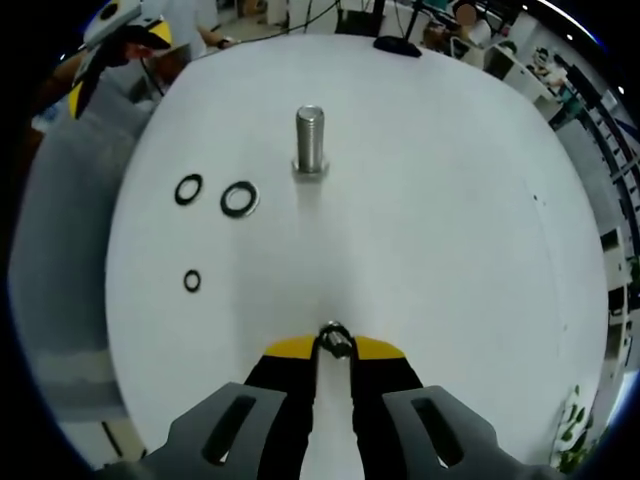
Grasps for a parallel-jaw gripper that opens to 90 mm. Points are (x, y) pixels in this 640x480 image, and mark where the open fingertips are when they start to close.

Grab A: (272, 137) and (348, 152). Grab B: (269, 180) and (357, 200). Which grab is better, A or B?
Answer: A

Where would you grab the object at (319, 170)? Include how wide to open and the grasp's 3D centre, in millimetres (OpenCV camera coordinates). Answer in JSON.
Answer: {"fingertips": [[283, 151], [336, 136]], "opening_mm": 43, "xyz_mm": [-13, -76, 147]}

